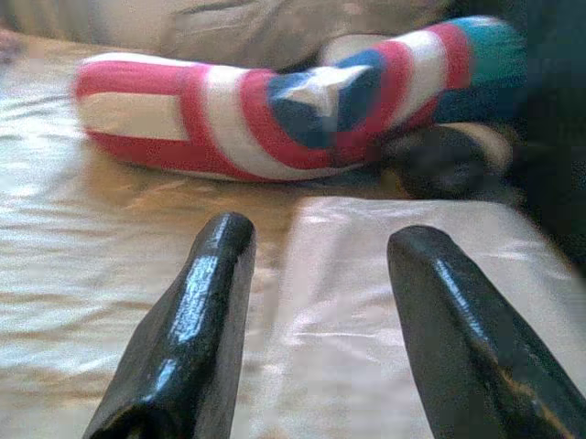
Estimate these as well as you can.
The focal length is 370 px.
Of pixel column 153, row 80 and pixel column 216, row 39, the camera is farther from pixel column 216, row 39.
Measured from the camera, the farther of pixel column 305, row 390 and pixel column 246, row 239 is pixel column 305, row 390.
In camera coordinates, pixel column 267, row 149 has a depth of 637 millimetres.
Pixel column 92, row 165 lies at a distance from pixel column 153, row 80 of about 227 millimetres.
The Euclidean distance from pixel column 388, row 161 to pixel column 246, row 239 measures 625 millimetres.
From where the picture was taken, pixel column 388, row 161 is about 679 millimetres away.
